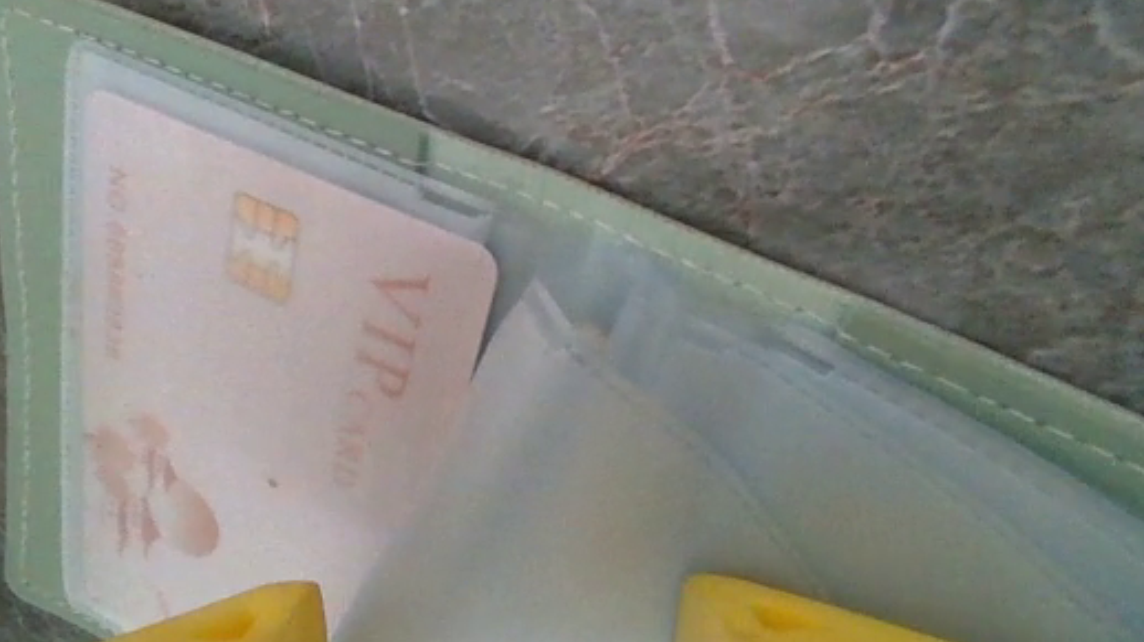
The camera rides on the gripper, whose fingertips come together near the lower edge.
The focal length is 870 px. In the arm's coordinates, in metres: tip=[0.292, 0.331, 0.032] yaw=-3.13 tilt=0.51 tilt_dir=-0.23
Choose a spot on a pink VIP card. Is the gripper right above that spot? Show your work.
Pink VIP card: pixel (277, 329)
Where the gripper would land: (512, 597)
Error right in the picture ≈ -0.031 m
Error up in the picture ≈ 0.026 m
Picture right, in the arm's axes = (cos(yaw), sin(yaw)) = (cos(-3.13), sin(-3.13)) = (-1.000, -0.012)
Picture up, in the arm's axes = (-sin(yaw), cos(yaw)) = (0.012, -1.000)
Move = error right × picture right + error up × picture up = -0.031 × (-1.000, -0.012) + 0.026 × (0.012, -1.000) = (0.031, -0.026) m
Goal = tip + move = (0.292, 0.331) + (0.031, -0.026) = (0.323, 0.305) m
Distance to move = √(0.031² + (-0.026)²) = 0.040 m
Lined up (within 0.02 m)? 0.040 ≥ 0.02, so no
